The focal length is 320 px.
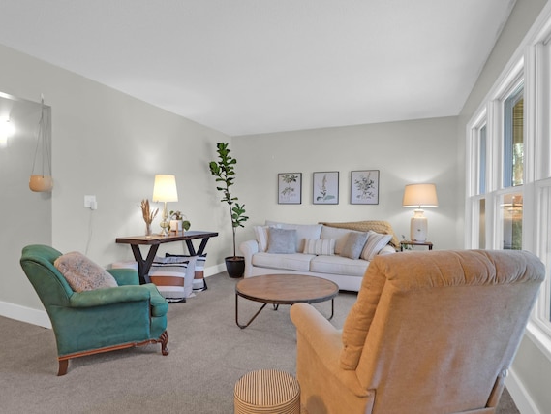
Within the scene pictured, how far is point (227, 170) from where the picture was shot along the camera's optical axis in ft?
16.7

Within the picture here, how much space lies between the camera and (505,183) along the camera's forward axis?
8.46 ft

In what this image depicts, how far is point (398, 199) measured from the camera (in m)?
4.76

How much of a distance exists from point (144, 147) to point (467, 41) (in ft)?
11.6

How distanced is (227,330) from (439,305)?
7.48 feet

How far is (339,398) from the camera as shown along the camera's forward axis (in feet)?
4.02

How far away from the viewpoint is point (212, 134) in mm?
5329

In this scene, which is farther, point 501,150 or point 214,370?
point 501,150

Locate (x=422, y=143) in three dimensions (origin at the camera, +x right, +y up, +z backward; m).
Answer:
(2.16, 0.94, -4.63)

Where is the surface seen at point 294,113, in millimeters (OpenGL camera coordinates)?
(274, 1311, -4452)

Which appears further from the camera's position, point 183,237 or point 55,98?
point 183,237

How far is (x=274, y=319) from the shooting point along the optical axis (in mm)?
3178

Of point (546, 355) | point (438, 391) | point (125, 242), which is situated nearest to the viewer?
point (438, 391)

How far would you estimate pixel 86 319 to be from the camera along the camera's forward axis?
7.04 feet

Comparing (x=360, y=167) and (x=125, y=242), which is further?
(x=360, y=167)

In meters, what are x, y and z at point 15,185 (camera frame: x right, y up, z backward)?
(-2.58, 0.21, -3.14)

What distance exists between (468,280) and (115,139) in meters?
3.70

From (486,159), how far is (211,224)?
3915mm

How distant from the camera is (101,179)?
342 centimetres

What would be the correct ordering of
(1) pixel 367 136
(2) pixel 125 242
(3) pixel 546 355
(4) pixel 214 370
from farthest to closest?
(1) pixel 367 136
(2) pixel 125 242
(4) pixel 214 370
(3) pixel 546 355

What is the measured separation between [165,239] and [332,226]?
2556 millimetres

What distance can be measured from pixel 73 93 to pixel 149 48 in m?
1.08

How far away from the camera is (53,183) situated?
9.64 feet
